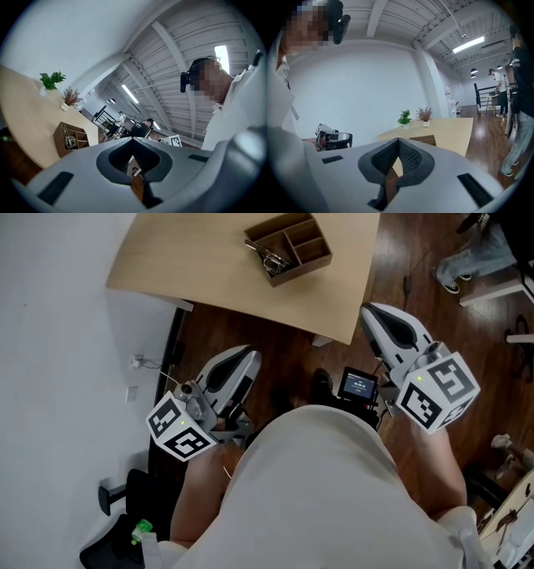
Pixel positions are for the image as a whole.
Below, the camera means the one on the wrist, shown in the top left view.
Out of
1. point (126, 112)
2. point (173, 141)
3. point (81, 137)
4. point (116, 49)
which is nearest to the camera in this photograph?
point (173, 141)

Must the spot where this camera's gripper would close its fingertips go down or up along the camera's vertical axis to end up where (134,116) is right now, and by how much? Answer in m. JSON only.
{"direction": "down", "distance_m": 0.726}

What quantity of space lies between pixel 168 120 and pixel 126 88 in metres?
3.021

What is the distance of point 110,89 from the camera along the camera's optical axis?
4.462m

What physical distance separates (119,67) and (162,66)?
2.099 metres

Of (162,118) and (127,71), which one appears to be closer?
(127,71)

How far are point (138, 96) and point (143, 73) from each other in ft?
5.596

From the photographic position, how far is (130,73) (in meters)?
2.176

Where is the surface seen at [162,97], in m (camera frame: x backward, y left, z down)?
(-2.624, -1.295, -0.384)

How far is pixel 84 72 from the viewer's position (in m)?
1.082

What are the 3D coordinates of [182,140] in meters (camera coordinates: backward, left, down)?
(-3.357, -3.339, 2.368)

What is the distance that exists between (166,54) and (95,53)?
162.6cm

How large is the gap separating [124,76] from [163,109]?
2743 millimetres

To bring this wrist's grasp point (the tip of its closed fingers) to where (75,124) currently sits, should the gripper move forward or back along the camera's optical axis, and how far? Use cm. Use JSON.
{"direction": "forward", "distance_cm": 41.2}

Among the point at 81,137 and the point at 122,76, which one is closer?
the point at 81,137

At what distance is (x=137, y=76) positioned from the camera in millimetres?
2212

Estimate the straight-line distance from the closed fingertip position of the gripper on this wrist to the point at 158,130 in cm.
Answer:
502.4

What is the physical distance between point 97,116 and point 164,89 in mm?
3935

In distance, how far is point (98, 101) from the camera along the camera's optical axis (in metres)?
4.277

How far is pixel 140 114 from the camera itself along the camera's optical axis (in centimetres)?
473.2

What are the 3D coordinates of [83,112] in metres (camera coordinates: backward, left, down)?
(-3.172, 2.908, 0.373)

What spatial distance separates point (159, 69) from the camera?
5.669 ft

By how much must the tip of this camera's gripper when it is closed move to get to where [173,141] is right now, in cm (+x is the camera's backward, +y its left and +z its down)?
(-10.4, -15.9, 9.1)

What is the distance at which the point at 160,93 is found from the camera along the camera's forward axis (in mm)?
2547

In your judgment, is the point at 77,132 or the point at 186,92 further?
the point at 186,92

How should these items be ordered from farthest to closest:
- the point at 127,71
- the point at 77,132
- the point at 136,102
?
1. the point at 136,102
2. the point at 127,71
3. the point at 77,132

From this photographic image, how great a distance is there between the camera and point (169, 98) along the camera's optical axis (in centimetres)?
237.3
